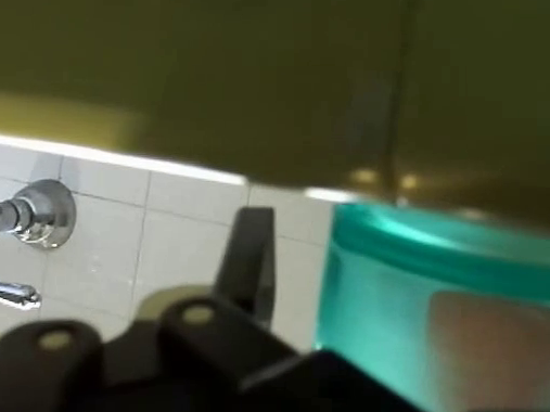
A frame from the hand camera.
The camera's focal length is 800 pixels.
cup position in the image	x=523, y=339
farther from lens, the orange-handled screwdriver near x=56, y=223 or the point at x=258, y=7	No orange-handled screwdriver in view
